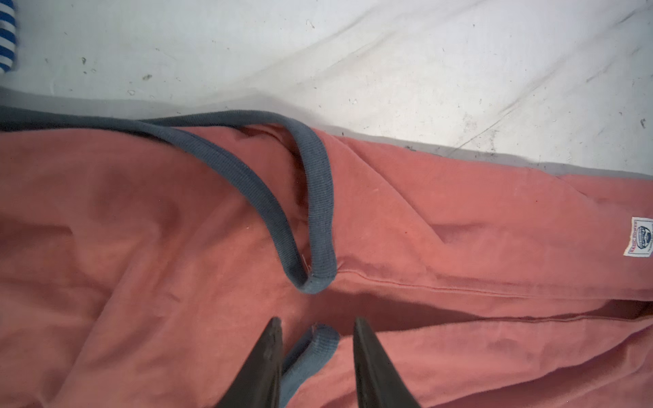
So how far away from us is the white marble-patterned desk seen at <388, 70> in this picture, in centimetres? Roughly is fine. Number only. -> 19
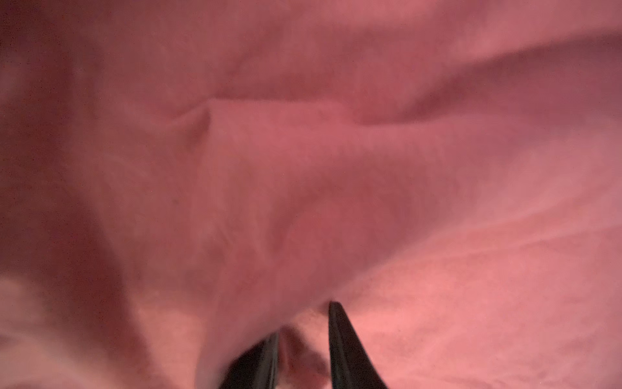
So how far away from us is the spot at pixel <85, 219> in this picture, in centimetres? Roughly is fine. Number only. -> 8
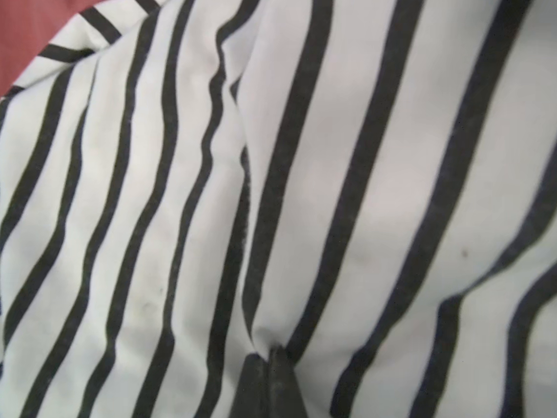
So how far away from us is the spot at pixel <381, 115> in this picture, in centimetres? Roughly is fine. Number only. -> 7
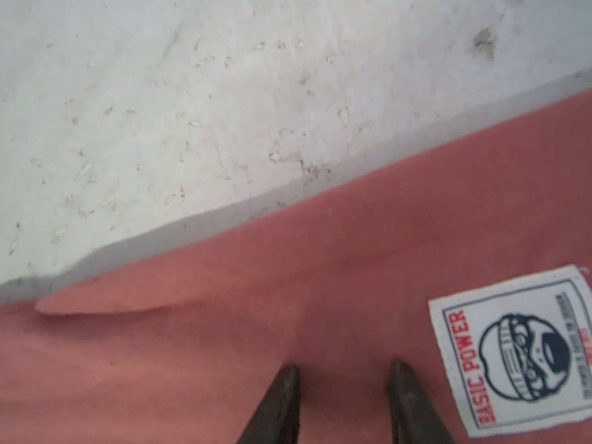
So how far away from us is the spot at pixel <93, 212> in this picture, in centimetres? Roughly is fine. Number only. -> 12
